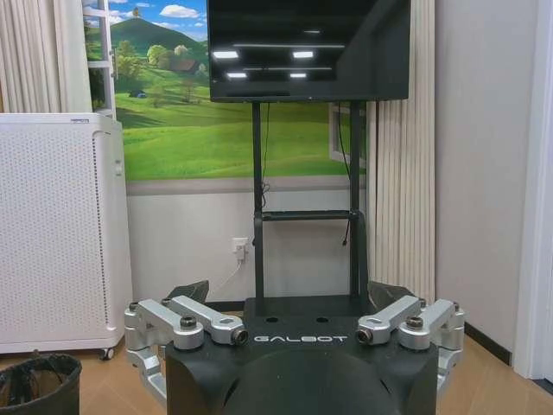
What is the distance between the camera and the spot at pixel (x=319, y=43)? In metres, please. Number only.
1.59

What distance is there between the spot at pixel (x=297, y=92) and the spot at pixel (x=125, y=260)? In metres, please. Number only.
1.16

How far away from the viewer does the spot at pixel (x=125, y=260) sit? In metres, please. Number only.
1.63

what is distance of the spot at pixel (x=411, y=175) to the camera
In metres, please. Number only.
1.79

